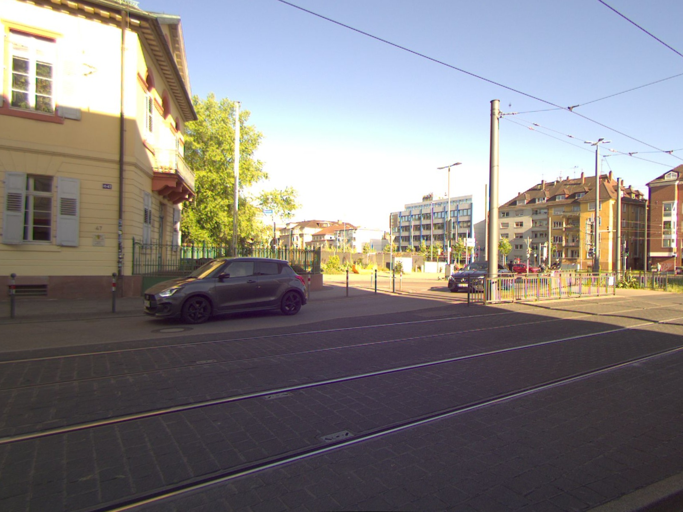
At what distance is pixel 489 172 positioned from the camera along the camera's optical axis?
13471mm

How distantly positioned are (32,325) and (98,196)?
19.7 feet

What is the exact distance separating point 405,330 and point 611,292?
13.6 metres

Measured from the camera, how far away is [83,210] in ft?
45.5

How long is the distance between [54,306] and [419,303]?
10.1 meters

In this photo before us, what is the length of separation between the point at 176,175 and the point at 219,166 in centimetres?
3586

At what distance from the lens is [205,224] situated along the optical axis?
2227 inches

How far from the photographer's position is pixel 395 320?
9264mm

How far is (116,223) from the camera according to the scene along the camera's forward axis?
1412cm

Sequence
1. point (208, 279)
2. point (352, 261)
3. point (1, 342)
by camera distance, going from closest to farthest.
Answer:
point (1, 342) → point (208, 279) → point (352, 261)

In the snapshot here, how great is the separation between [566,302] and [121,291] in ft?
47.8

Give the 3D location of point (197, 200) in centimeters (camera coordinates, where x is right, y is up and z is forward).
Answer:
(-1934, 713, 5820)

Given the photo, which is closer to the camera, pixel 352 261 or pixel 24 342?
pixel 24 342

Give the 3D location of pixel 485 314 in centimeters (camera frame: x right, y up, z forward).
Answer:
(359, -140, 1021)

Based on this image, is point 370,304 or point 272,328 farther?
point 370,304

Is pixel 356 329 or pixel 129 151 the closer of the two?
pixel 356 329

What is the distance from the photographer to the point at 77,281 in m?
13.8

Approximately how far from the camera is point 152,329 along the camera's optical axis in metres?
8.51

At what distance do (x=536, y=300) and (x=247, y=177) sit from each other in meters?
44.0

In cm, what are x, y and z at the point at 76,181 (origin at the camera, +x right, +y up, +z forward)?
(-823, 223, 1372)

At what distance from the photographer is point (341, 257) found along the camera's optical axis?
53461mm

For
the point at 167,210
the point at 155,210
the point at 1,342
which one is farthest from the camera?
the point at 167,210

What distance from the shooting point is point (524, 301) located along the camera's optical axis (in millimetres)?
12943
